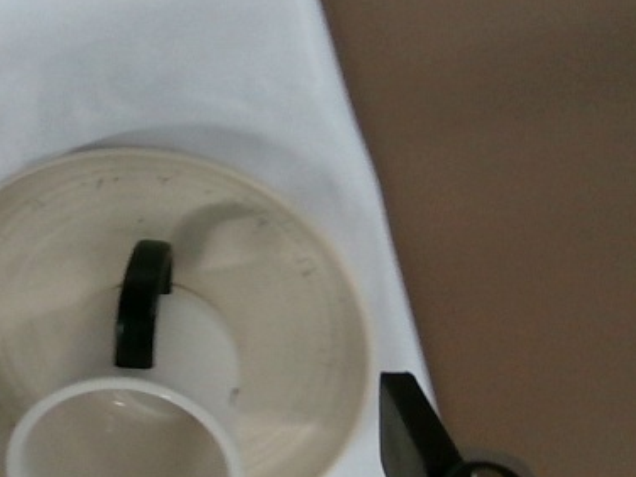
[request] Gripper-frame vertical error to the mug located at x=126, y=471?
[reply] down: 122 millimeters
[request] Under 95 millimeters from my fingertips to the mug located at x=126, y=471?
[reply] no
